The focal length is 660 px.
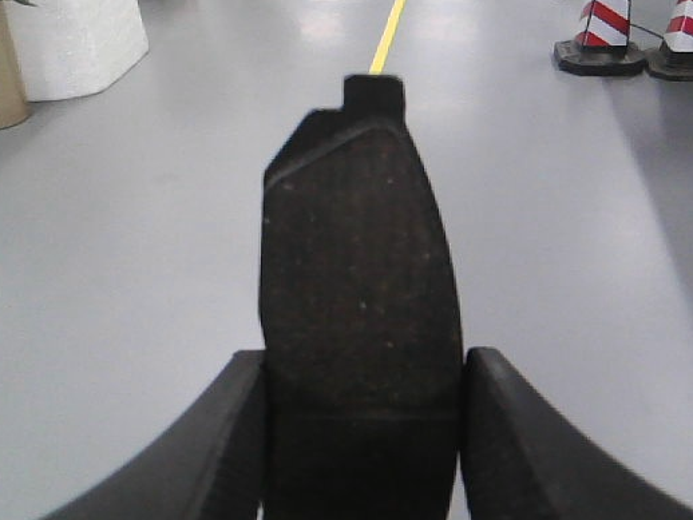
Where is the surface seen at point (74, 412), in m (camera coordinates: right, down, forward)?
(-0.583, 0.327, 1.465)

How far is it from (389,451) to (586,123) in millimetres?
2564

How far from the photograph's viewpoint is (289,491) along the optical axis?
0.151 m

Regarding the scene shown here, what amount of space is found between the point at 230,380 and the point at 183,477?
0.086 feet

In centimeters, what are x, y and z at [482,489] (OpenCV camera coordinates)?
(2.1, 3.6, 10.4)

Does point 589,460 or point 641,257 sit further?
point 641,257

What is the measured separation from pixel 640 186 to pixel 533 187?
33.8 cm

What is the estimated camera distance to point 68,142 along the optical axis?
256.6 centimetres

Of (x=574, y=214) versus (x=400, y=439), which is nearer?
(x=400, y=439)

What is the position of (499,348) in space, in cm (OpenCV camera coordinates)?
(35.8, 20.7, 154.7)

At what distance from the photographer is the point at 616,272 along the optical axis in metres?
1.752

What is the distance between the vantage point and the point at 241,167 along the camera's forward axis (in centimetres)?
231.9

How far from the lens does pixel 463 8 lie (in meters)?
3.765

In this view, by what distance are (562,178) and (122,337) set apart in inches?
56.45

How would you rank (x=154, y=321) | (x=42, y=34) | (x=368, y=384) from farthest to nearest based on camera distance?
(x=42, y=34) > (x=154, y=321) > (x=368, y=384)

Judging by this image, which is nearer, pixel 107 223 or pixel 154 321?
pixel 154 321

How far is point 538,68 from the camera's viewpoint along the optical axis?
2955 millimetres

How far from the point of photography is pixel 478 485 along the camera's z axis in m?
0.106

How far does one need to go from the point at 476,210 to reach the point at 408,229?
192.8 centimetres

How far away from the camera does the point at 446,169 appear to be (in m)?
2.244

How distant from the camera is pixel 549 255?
1.825 meters

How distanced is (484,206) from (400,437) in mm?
1954

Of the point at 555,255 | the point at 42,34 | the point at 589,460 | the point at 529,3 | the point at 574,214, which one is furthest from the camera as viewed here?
the point at 529,3
